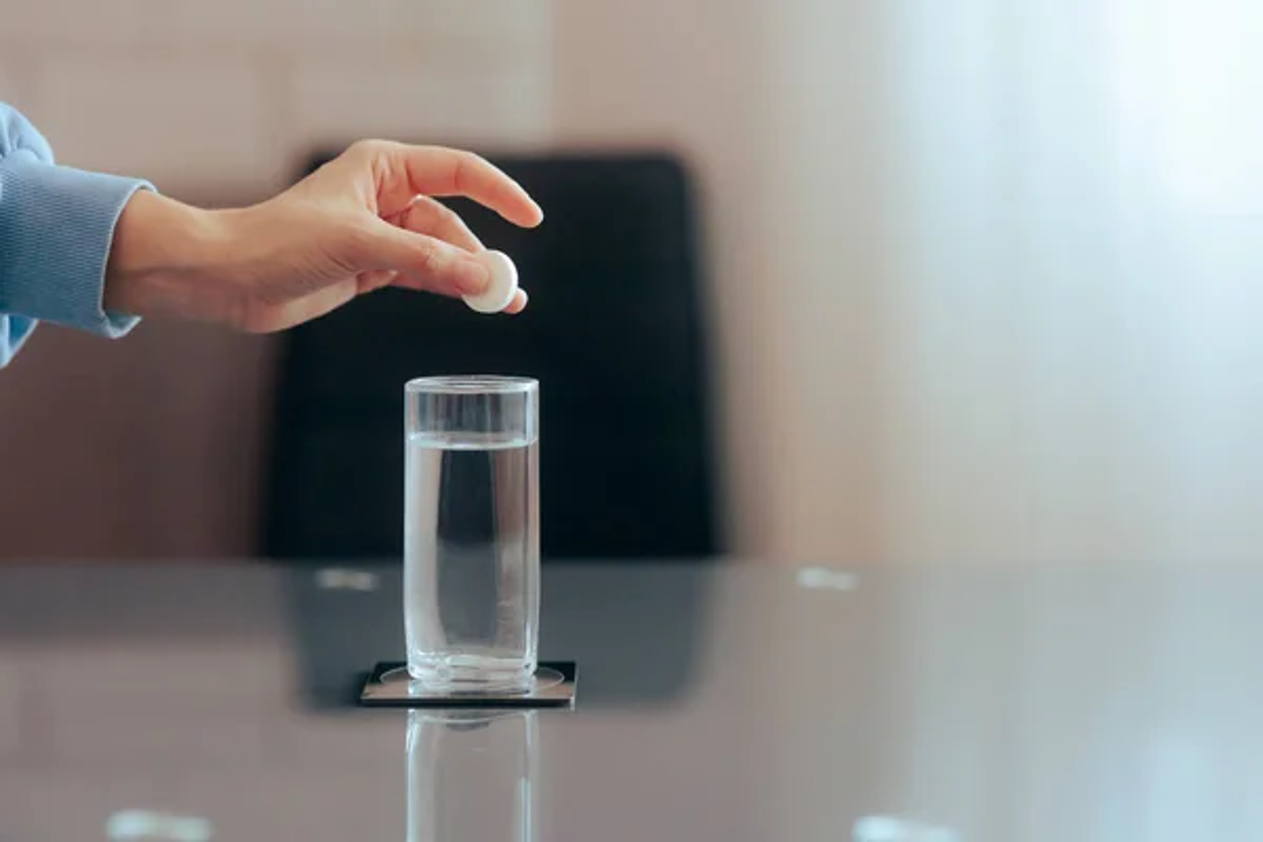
Straight-line distance, the metal square coaster at pixel [413, 695] to the clear glass tumbler at pixel [472, 533] in cm? Answer: Around 7.7 centimetres, point to point.
Estimate how far from the lens the clear glass tumbler at pixel [472, 533] is. [cm] Answer: Roughly 115.8 centimetres.
What's the camera's distance to the metal square coaster in cm? Answer: It's roughly 116.3 centimetres from the lens.
the clear glass tumbler at pixel [472, 533], width
[cm] Answer: 5.8 centimetres wide.
How long do you think the clear glass tumbler at pixel [472, 533] is in cm? Answer: Roughly 13.9 centimetres at its longest.
